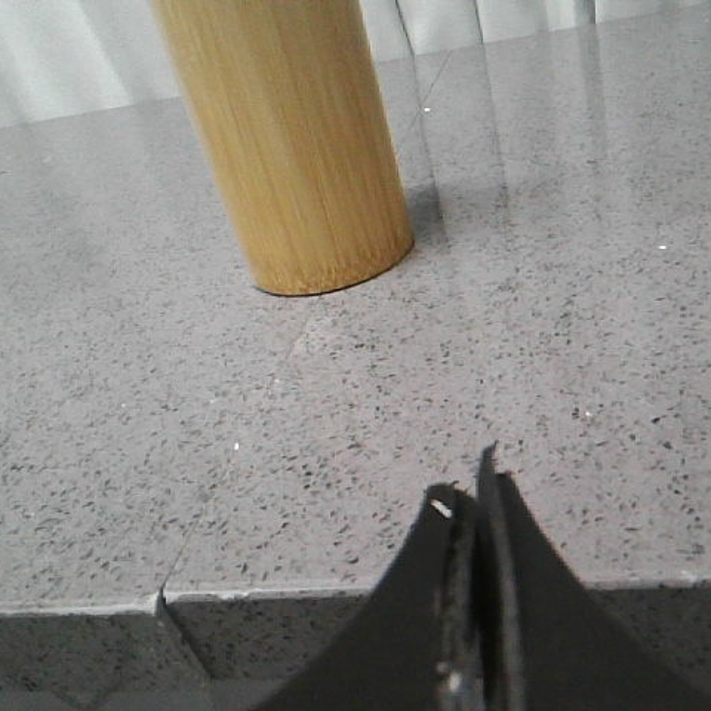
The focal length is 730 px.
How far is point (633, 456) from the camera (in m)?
0.20
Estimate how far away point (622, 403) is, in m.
0.22
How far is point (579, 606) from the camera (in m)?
0.08
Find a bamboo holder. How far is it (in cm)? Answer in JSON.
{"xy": [277, 73], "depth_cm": 27.4}
